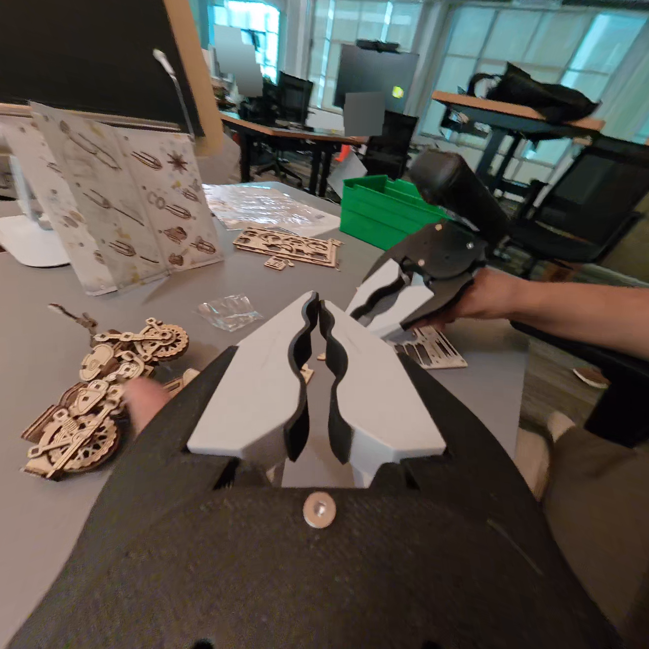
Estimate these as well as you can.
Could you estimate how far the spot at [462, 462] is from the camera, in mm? 62 mm
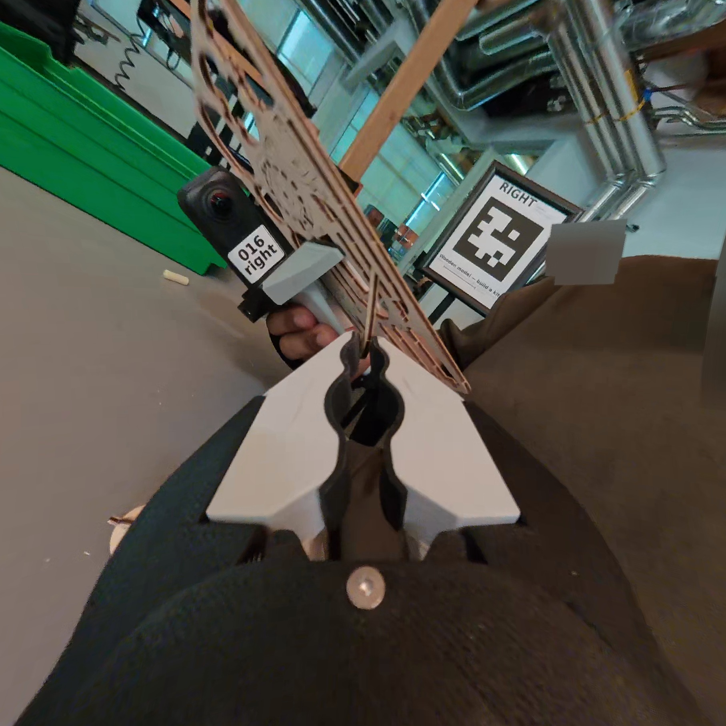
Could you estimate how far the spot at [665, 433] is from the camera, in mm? 199 mm
